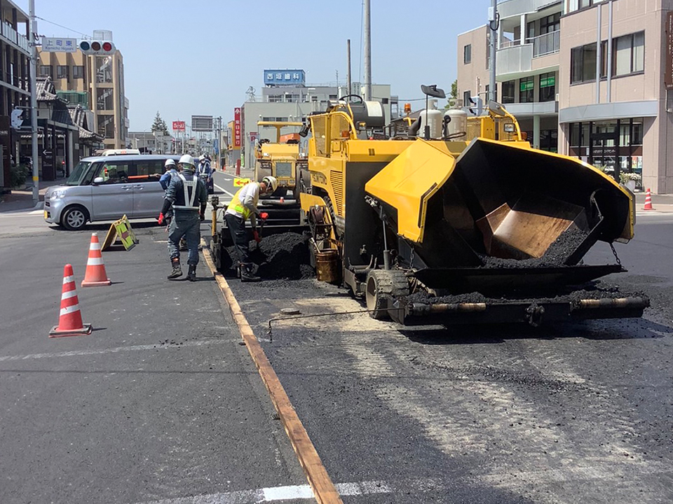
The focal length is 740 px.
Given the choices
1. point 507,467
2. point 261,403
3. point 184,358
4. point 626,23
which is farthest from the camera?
point 626,23

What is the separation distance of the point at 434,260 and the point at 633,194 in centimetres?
211

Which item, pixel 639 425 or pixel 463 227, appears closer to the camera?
pixel 639 425

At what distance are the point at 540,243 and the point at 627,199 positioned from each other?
1005 millimetres

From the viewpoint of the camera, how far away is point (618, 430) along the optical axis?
489 cm

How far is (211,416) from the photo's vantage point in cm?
523

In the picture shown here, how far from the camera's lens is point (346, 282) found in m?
9.34

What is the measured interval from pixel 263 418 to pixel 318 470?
1.10m

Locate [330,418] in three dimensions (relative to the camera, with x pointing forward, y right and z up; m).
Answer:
(5.14, -0.04, -1.16)

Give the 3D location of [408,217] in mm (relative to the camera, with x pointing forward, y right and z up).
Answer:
(7125, 692, 334)

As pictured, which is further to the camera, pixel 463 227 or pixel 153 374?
pixel 463 227

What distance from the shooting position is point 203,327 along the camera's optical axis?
802 cm

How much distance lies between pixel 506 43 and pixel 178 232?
37089 millimetres

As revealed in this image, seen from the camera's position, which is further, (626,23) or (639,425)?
(626,23)

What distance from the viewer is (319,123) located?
10523 millimetres

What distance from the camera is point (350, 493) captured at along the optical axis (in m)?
4.00

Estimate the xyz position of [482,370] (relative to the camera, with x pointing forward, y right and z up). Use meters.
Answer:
(6.30, 1.25, -1.01)

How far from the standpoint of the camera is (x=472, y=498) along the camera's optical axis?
3.95 m

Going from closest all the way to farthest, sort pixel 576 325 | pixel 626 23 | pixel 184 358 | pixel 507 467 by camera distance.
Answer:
1. pixel 507 467
2. pixel 184 358
3. pixel 576 325
4. pixel 626 23

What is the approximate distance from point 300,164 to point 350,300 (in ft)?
13.1

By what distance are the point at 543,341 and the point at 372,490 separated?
380 cm

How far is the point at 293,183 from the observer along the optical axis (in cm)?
1534

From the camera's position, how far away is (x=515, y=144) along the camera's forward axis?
8039 mm
